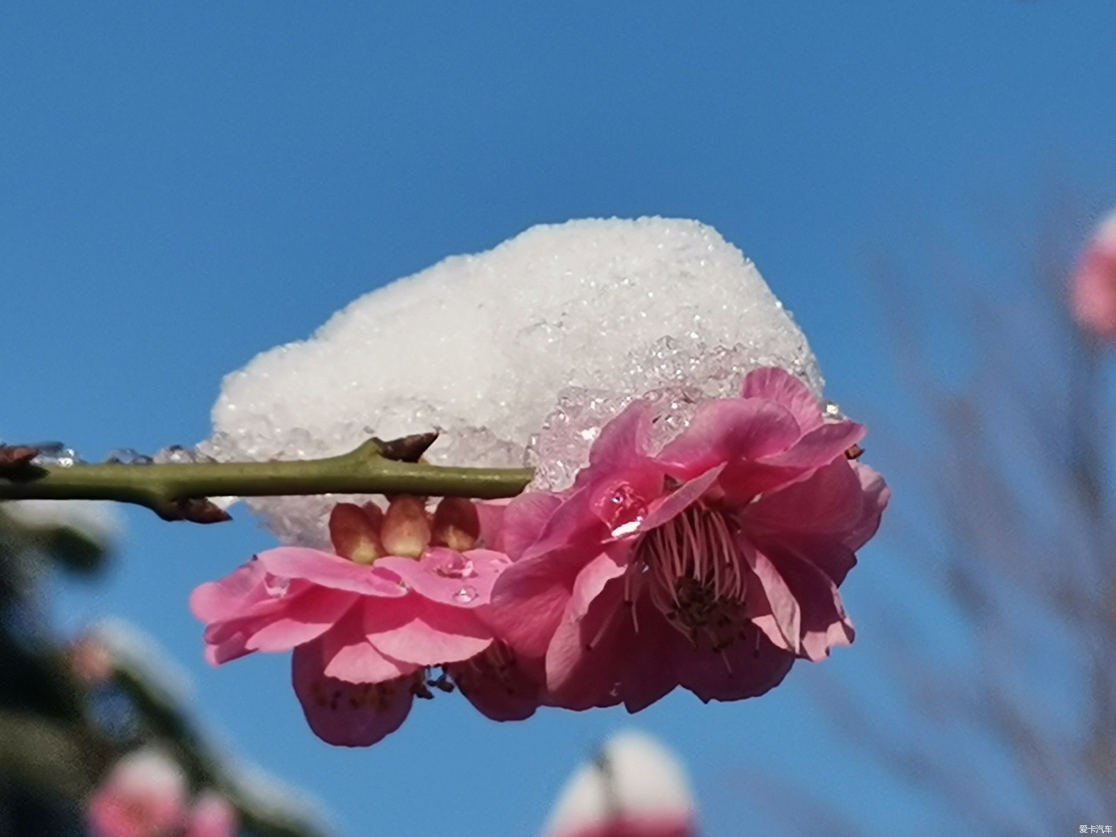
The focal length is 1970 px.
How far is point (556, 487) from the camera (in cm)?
12.9
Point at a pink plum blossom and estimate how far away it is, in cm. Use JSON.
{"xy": [692, 552], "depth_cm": 13.1}
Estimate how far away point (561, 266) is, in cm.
14.7
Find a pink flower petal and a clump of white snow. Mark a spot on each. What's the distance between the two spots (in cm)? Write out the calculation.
Pink flower petal: at (328, 571), depth: about 13.2 cm
Clump of white snow: at (512, 356), depth: about 14.4 cm
Offset across the image: about 1.9 cm
Depth offset = 14.4 - 13.2 = 1.2 cm
Straight-line distance = sqrt(offset across the image^2 + depth offset^2) = sqrt(1.9^2 + 1.2^2) = 2.2 cm
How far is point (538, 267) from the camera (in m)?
0.15
